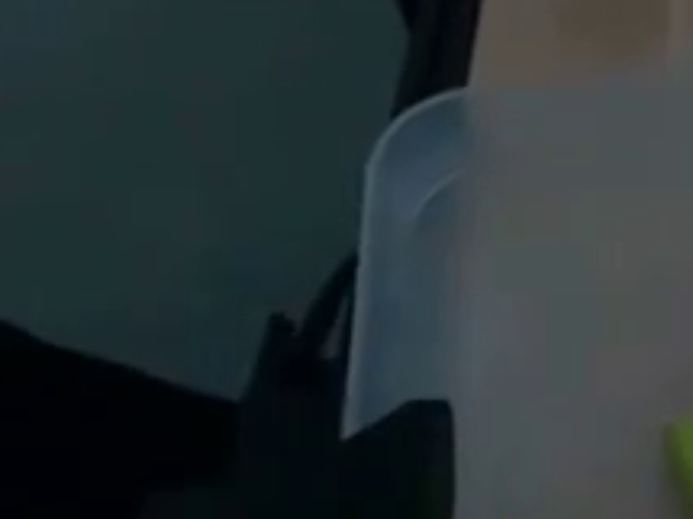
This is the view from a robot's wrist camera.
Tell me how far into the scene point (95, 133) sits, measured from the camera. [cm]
159.0 centimeters
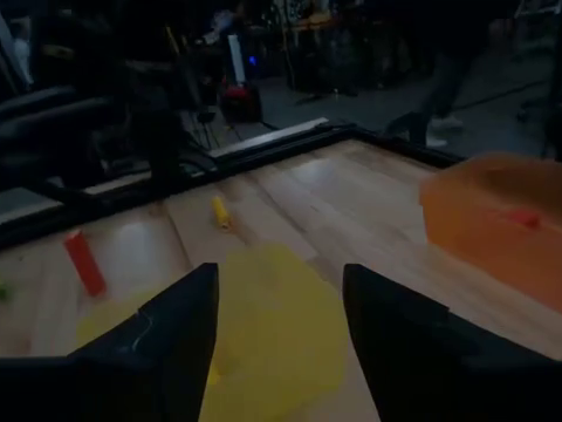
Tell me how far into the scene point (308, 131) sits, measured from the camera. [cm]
77.1 centimeters
